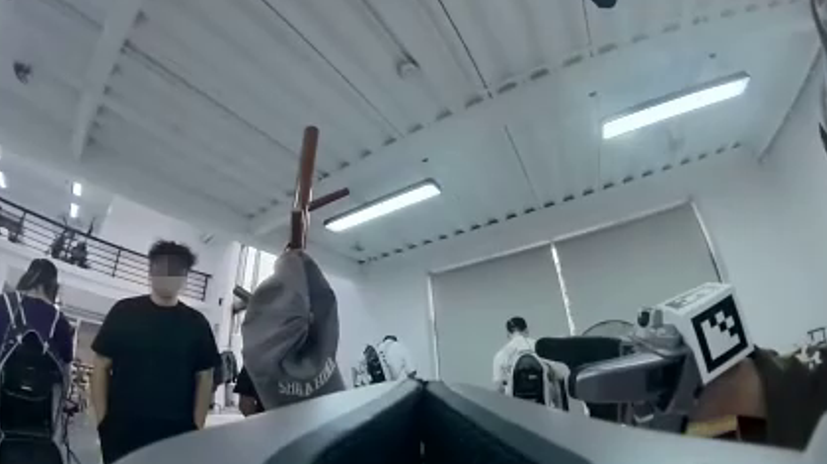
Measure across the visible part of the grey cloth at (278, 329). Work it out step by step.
True span: about 12.9 cm
Endpoints: (243, 333), (338, 324)
Span in the image = sqrt((338 - 243)^2 + (333 - 324)^2) = 95 px
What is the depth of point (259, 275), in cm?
577.3
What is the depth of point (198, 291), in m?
6.26
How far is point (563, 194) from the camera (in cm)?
325.5
